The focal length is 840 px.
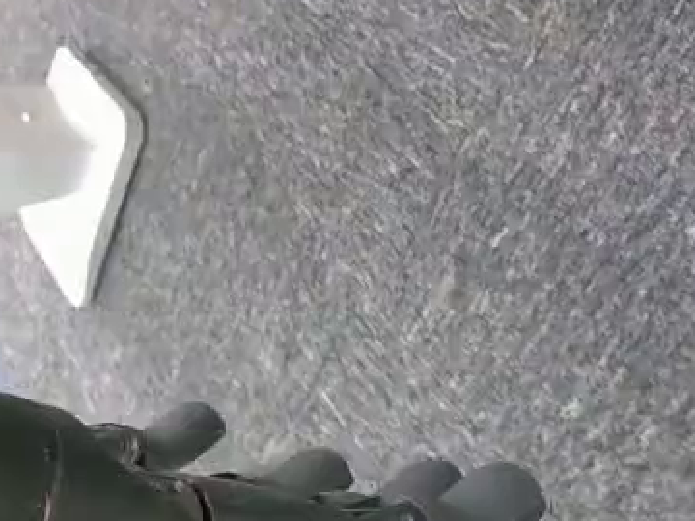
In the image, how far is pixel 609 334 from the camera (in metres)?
0.732

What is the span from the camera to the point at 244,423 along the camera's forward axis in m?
1.090

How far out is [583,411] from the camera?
75.1 cm

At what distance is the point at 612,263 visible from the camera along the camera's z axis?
0.730m

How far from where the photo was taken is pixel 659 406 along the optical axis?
702 millimetres

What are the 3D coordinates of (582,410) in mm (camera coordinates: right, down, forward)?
(209, 133, 753)

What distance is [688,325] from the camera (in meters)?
0.684

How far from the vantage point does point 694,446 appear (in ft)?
2.237

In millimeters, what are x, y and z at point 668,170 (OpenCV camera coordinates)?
(264, -74, 694)

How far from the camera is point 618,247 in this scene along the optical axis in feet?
2.381

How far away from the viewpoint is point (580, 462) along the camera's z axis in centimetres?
75.3
